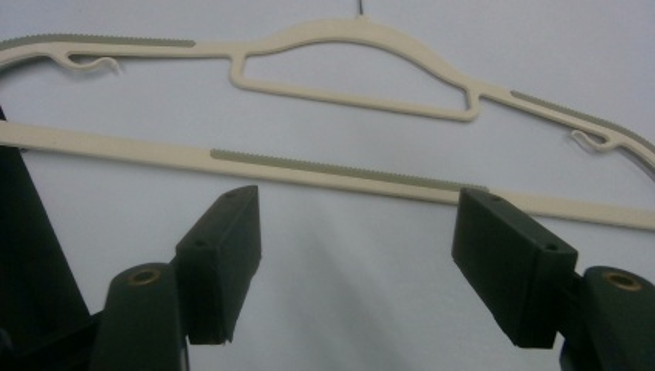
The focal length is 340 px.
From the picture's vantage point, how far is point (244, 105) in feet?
0.624

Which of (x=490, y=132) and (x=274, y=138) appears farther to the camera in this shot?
(x=490, y=132)

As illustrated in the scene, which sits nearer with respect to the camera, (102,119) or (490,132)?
(102,119)

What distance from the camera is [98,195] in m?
0.157

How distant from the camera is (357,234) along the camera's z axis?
167 mm

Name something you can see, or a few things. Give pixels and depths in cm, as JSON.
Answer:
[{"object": "white table sheet", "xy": [348, 309], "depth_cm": 15.2}]

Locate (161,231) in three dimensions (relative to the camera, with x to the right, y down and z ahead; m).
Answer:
(-0.076, 0.021, 0.155)

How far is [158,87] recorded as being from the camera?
0.187m

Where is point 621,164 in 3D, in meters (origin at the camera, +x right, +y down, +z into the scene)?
(0.186, -0.013, 0.210)

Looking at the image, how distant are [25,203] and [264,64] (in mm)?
139

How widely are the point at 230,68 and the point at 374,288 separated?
147 mm

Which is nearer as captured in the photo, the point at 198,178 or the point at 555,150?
the point at 198,178

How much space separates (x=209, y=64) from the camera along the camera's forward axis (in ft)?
0.653

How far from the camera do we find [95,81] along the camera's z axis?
183mm

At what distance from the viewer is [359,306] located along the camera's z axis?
0.153 m

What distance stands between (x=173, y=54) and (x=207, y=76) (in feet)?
0.078

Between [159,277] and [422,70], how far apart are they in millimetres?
207

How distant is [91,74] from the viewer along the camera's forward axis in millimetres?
185
